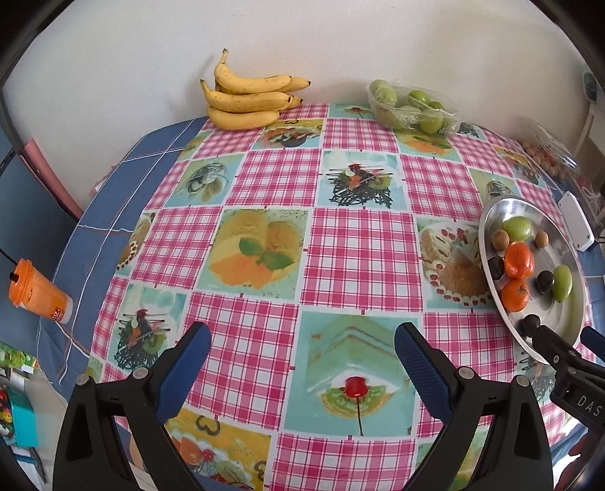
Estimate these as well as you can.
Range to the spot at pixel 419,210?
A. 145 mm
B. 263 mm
B
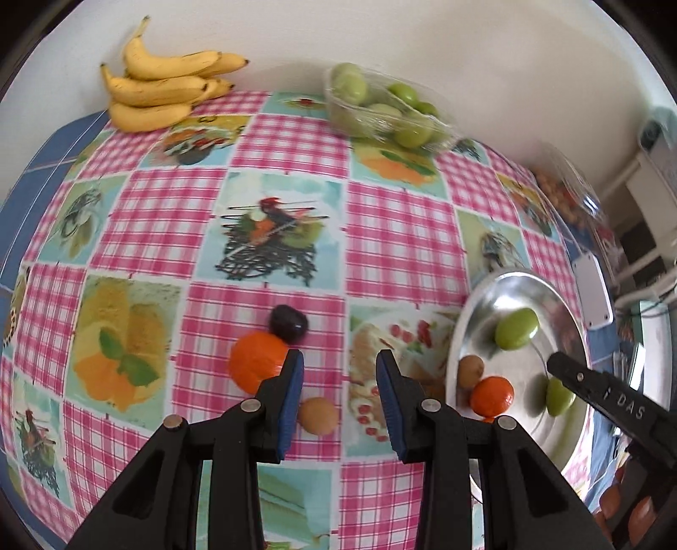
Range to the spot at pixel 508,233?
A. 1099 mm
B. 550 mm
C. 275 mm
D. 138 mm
C
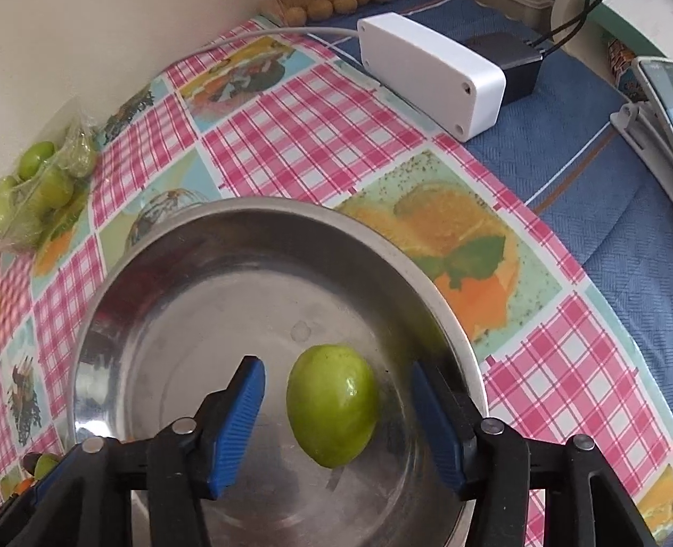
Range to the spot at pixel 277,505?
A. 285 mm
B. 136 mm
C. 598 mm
B
